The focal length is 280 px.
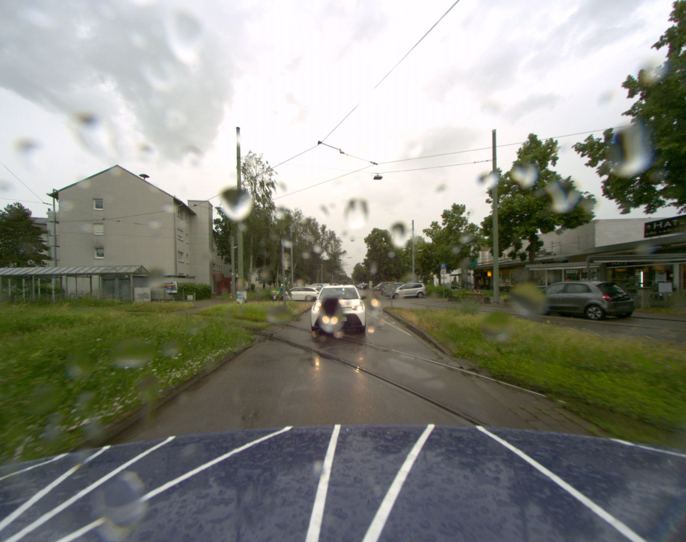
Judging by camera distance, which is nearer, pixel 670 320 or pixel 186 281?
pixel 670 320

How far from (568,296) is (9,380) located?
51.9 feet

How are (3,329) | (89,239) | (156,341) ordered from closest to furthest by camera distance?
(156,341)
(3,329)
(89,239)

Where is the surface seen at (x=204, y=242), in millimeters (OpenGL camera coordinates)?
(-18836, 3746, -37484)

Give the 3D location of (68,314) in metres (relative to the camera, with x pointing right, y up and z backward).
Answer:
(-12.72, -2.01, -12.46)

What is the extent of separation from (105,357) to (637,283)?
31.9 m

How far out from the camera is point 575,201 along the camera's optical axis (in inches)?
817

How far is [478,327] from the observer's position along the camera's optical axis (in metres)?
7.05

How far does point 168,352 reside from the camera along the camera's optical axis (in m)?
5.04

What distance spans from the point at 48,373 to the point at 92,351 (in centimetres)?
125

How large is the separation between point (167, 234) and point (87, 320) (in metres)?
23.3

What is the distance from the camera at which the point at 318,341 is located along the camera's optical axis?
7.87 meters

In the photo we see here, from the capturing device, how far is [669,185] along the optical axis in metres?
11.2

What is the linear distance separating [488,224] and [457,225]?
13.1 m

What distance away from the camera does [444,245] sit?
4147cm

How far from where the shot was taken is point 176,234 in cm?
3185

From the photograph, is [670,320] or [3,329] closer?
[3,329]

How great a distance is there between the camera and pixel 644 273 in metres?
22.2

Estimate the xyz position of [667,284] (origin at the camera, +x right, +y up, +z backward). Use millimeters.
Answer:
(20483, -911, -17876)

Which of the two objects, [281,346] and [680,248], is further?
[680,248]

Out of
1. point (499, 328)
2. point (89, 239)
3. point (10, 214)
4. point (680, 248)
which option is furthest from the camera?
point (10, 214)

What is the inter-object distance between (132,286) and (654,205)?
34178 millimetres

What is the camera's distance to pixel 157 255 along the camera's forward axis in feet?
101
